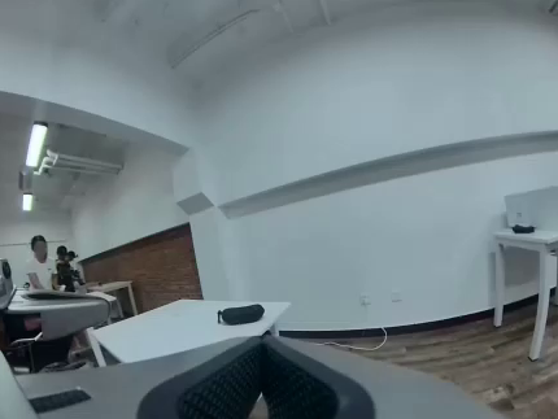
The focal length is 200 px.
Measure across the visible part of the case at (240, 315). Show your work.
Real size: about 17.1 cm
Edge pixels: (218, 318), (264, 312)
Size in pixels = sqrt((264 - 218)^2 + (318 - 312)^2) = 46 px
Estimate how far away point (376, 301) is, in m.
1.424
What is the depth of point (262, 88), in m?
1.557
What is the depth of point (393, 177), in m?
1.329
